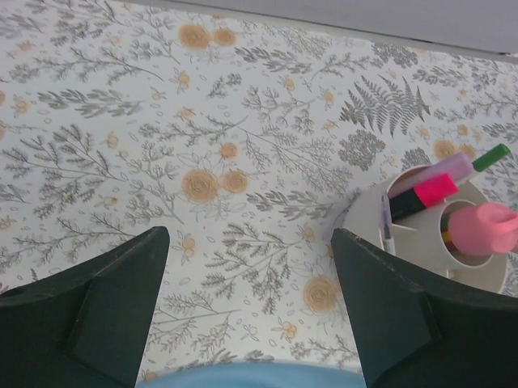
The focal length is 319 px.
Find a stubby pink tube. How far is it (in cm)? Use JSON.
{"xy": [483, 229], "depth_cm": 25.4}
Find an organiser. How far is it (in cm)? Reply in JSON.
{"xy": [364, 222], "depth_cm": 31.5}
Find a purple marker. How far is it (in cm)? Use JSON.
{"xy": [445, 171], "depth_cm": 29.6}
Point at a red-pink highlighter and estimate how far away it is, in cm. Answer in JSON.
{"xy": [436, 190], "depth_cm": 29.6}
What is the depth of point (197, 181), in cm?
35.9
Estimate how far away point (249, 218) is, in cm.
36.1
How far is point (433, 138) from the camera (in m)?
0.460
